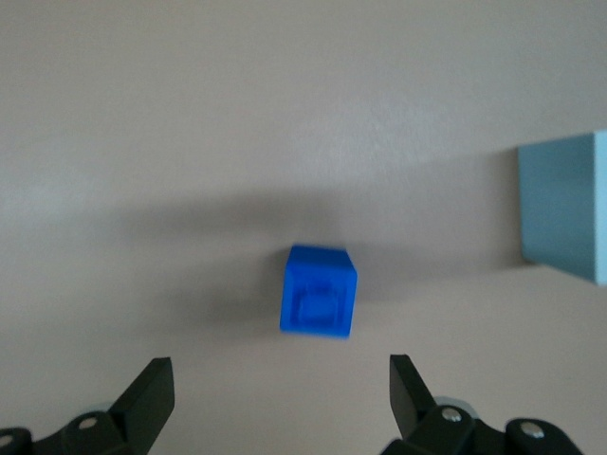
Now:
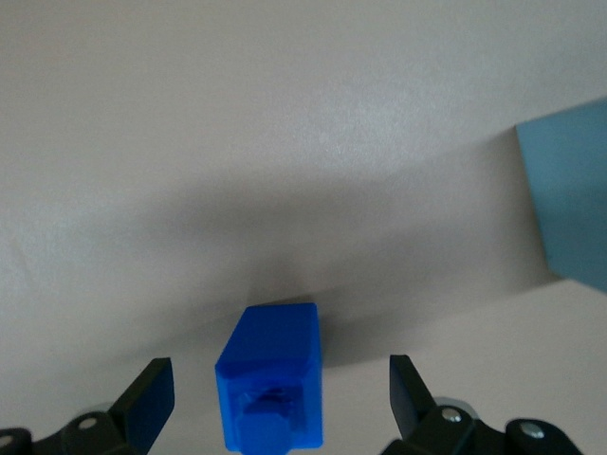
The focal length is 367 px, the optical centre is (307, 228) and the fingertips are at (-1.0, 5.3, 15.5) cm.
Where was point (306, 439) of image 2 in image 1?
[339, 329]
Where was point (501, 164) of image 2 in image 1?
[502, 171]
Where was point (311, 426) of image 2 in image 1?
[345, 318]
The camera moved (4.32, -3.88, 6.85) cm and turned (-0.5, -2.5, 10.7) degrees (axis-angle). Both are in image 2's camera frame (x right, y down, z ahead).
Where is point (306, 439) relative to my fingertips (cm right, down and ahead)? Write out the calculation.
In image 1: (339, 329)
Lens distortion: small
Corrected for the turn = (339, 329) rotated by (0.5, 2.5, -10.7) degrees = (373, 317)
Parallax in y = 317 − 439 = -122 px
Pixels from centre = 317 − 228 = 89 px
Depth = (focal length × move down − pixels from centre × move ahead) / parallax = (367 × (-3.88) − 89 × 6.85) / (-122) = (-1423.96 − 609.65) / (-122) = -2033.61 / (-122) = 16.7 cm
Right of the camera ≈ 0.0 cm
Down from the camera ≈ 9.8 cm
Offset = (right, down, depth) − fingertips = (0.0, 9.8, 16.7) − (-1.0, 5.3, 15.5) = (1.0, 4.5, 1.2) cm
Between the fingers? no
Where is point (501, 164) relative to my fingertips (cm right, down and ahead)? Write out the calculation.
In image 1: (502, 171)
Lens distortion: small
Corrected for the turn = (502, 171) rotated by (0.5, 2.5, -10.7) degrees = (509, 129)
Parallax in y = 129 − 164 = -35 px
Pixels from centre = 129 − 228 = -99 px
Depth = (focal length × move down − pixels from centre × move ahead) / parallax = (367 × (-3.88) − (-99) × 6.85) / (-35) = (-1423.96 − (-678.15)) / (-35) = -745.81 / (-35) = 21.3 cm
Right of the camera = (x − centre x) × depth / focal length = (501 − 307) × 21.3 / 367 = 11.3 cm
Down from the camera = (y − centre y) × depth / focal length = (164 − 228) × 21.3 / 367 = -3.7 cm
Offset = (right, down, depth) − fingertips = (11.3, -3.7, 21.3) − (-1.0, 5.3, 15.5) = (12.3, -9.0, 5.8) cm
Between the fingers? no
